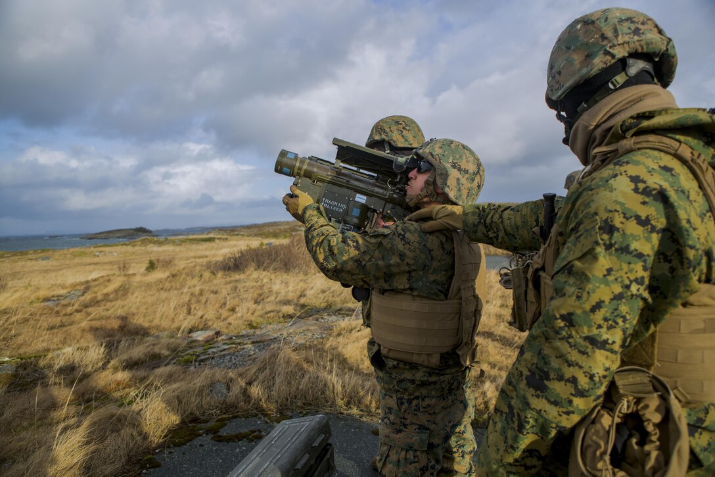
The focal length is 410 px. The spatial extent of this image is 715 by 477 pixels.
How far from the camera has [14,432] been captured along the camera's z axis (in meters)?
3.31

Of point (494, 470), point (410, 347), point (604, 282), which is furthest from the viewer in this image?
point (410, 347)

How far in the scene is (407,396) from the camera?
8.18 ft

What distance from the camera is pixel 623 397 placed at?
3.90 feet

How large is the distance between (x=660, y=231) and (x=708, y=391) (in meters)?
0.53

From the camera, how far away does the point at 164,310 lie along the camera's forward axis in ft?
26.7

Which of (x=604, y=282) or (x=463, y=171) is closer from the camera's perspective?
(x=604, y=282)

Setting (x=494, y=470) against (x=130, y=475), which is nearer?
(x=494, y=470)

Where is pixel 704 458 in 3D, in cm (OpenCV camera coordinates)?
(104, 66, 123)

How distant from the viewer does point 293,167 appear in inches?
144

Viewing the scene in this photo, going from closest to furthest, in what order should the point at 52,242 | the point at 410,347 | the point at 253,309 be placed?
the point at 410,347 → the point at 253,309 → the point at 52,242

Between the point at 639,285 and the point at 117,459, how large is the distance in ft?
11.4

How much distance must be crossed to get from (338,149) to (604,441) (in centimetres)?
295

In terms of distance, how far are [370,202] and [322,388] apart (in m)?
2.01

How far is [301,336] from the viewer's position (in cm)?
649

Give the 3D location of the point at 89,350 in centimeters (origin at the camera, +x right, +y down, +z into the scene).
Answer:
(-364, 152, 555)

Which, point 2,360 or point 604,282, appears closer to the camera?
point 604,282

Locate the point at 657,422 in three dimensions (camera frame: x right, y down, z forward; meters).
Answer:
(0.85, 0.52, 1.16)

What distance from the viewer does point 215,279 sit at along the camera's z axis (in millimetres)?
12188

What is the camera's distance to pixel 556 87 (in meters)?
1.59

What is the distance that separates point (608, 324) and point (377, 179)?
265cm

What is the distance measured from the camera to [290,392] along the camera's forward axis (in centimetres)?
412

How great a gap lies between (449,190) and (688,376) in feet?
5.04
